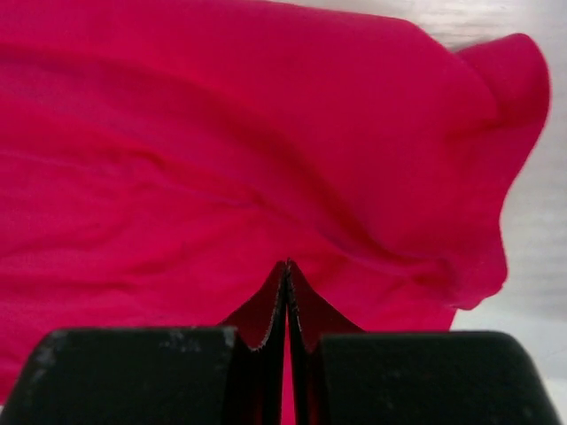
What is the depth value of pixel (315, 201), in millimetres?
About 157 millimetres.
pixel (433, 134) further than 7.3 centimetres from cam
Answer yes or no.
Yes.
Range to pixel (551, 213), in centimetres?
About 17.4 centimetres.
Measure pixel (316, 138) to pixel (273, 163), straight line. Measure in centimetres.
About 2.5 centimetres.
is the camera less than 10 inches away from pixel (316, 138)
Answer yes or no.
Yes.
